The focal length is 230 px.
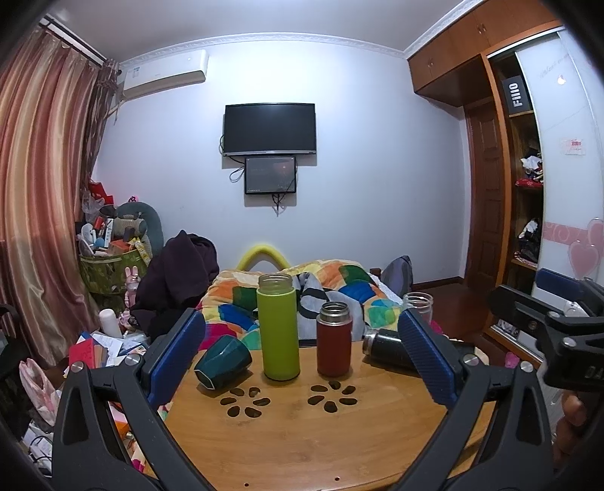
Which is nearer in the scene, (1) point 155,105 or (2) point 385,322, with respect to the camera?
(2) point 385,322

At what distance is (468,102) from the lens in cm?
167.7

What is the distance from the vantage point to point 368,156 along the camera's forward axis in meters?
1.87

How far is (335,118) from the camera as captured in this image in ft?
5.81

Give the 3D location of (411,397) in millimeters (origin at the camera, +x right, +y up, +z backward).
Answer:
(170, -239, -274)

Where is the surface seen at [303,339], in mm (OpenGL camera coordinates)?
(3, -244, -562)

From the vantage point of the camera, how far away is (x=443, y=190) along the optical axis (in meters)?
2.04

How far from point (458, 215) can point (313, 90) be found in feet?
6.47

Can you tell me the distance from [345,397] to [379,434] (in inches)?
3.63

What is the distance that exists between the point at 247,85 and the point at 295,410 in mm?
2131

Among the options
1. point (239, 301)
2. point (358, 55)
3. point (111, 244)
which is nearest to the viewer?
point (239, 301)

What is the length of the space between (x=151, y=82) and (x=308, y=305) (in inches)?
87.27

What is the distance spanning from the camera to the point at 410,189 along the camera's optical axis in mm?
1982

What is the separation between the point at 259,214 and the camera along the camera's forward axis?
184.8cm

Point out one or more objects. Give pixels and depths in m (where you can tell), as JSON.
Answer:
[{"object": "round wooden table", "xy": [302, 445]}, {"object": "green bottle", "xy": [279, 328], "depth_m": 0.341}, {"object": "wardrobe", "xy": [528, 189]}, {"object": "red flask", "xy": [335, 344], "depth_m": 0.344}, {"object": "basket", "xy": [109, 264], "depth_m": 1.254}, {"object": "colourful quilt", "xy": [340, 279], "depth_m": 1.053}]

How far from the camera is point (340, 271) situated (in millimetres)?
1089

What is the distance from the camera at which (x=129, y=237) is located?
1.44 m

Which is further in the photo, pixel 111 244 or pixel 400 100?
pixel 400 100
